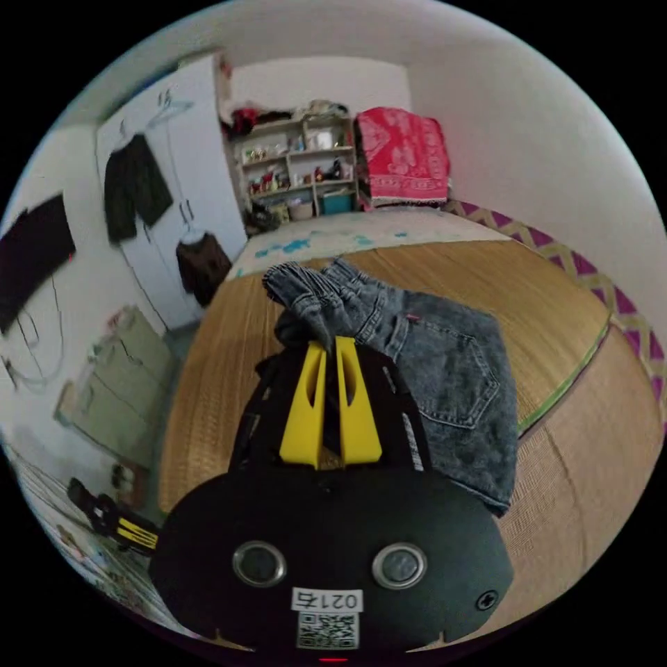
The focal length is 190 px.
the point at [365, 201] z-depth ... 176 centimetres
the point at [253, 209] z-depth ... 151 centimetres
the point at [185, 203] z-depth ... 114 centimetres
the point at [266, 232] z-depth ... 157 centimetres
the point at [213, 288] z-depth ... 164 centimetres
